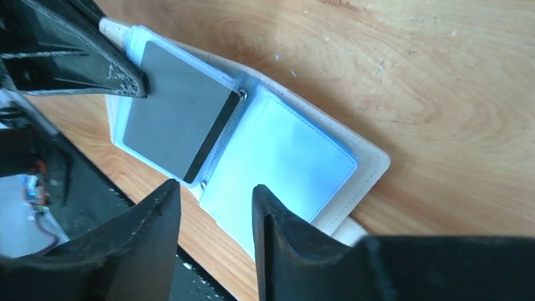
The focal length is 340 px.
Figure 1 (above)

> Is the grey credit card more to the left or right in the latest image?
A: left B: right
A: left
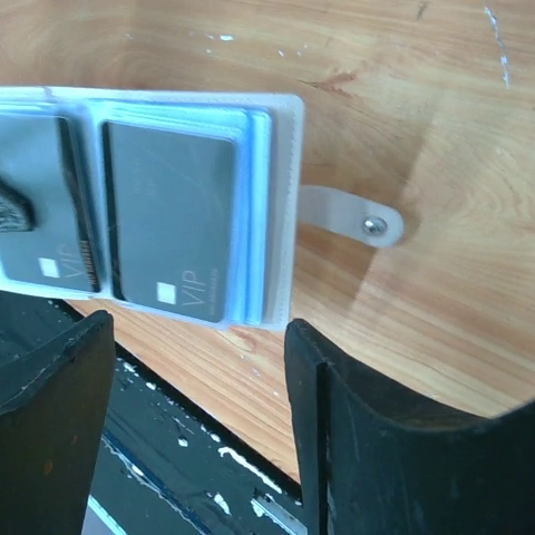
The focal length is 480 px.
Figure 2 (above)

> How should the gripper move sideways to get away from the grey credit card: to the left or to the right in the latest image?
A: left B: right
B: right
